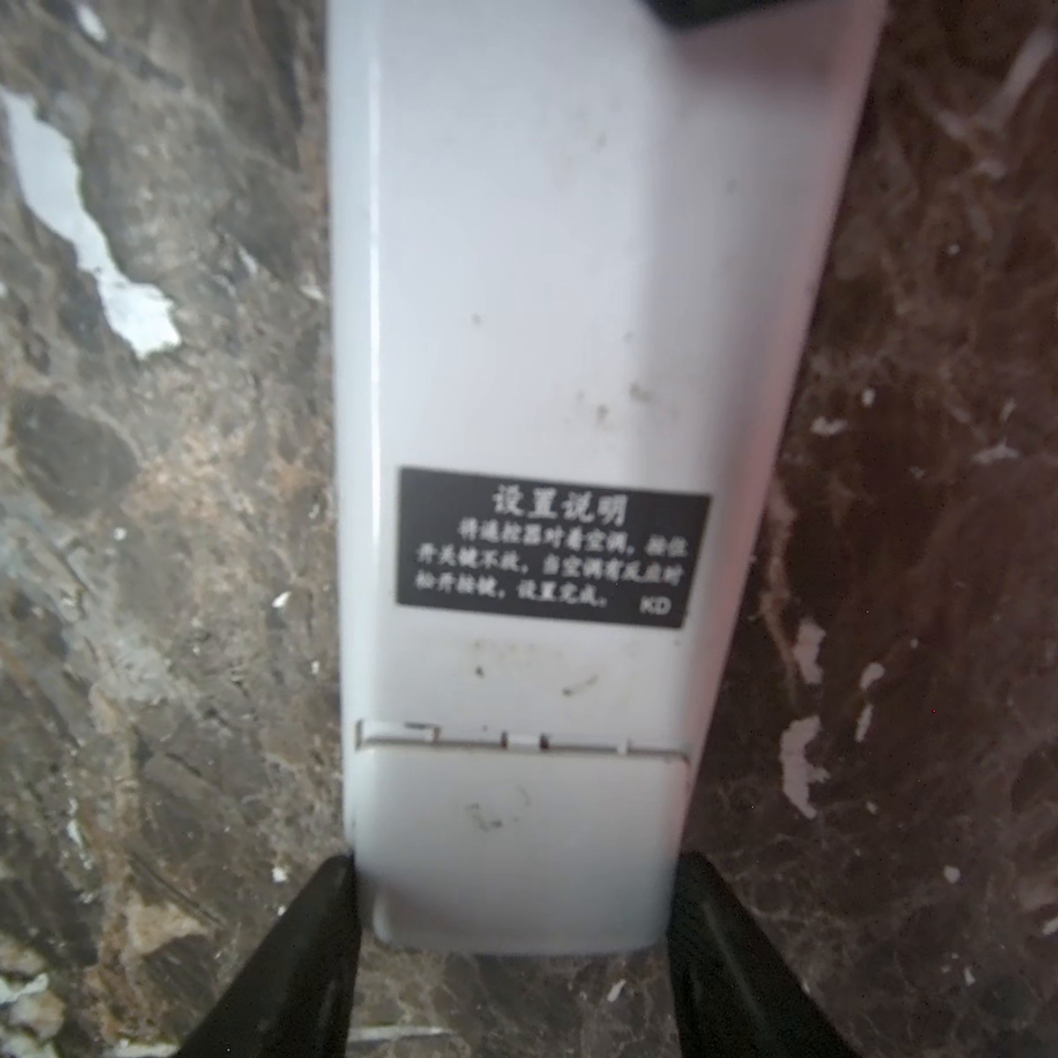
The physical width of the dark label at <506, 545> comes out to 1.6 centimetres.
At its longest, the dark label at <506, 545> measures roughly 3.7 centimetres.
